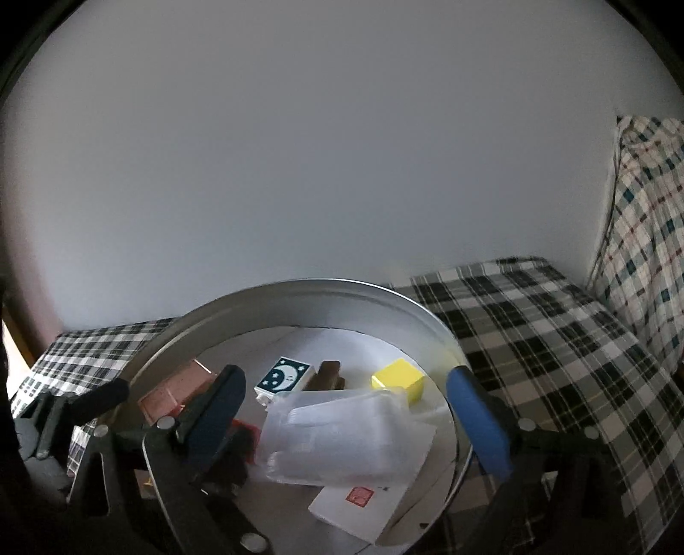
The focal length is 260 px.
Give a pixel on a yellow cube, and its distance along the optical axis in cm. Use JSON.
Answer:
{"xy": [397, 379], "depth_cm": 16.9}

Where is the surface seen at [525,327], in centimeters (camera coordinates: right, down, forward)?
(19.1, 3.5, 23.0)

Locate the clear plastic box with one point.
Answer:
(342, 436)

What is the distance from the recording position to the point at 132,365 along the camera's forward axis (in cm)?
16.8

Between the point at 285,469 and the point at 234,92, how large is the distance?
377mm

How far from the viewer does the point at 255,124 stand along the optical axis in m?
0.26

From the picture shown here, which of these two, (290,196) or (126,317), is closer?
(290,196)

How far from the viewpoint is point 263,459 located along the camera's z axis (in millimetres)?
117

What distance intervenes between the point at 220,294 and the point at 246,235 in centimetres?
10.7

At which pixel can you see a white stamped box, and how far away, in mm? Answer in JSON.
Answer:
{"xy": [367, 499], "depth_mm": 100}

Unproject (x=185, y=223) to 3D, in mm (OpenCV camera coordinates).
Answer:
(-228, -101, 316)

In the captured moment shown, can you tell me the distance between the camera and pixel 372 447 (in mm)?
116

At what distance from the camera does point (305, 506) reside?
119 millimetres

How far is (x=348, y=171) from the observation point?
29.2 centimetres

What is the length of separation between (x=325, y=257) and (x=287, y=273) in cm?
5.9

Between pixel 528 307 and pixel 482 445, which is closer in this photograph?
pixel 482 445

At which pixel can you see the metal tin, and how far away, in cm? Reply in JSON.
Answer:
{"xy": [299, 284], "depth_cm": 24.9}

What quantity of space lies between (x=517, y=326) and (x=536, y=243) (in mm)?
202

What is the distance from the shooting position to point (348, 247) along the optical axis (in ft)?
1.12

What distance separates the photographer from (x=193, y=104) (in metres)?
0.23

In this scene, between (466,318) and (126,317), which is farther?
(126,317)
